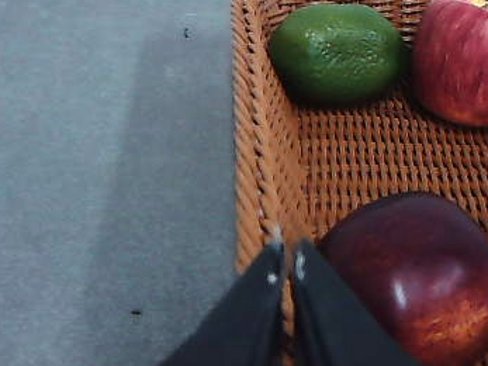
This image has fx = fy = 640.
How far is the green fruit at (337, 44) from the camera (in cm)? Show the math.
True size ~ 5.7 cm
Endpoints: (337, 4), (337, 104)
Size in the image = 104 - 4 = 100 px
Depth = focal length * true size / size in the image = 640 * 5.7 / 100 = 36.5 cm
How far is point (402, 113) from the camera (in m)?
0.38
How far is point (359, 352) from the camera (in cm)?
8.6
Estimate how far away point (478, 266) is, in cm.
20.1
